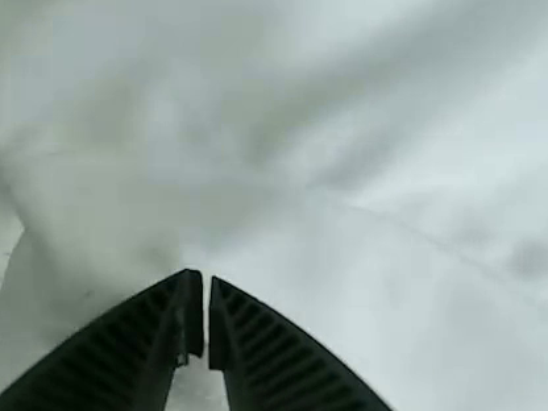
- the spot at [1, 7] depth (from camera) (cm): 11.9
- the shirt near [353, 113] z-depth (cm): 13.2
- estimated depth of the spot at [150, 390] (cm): 10.1
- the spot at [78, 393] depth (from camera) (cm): 9.2
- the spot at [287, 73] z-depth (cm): 12.8
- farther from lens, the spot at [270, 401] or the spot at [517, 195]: spot at [517, 195]
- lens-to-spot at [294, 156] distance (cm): 13.5
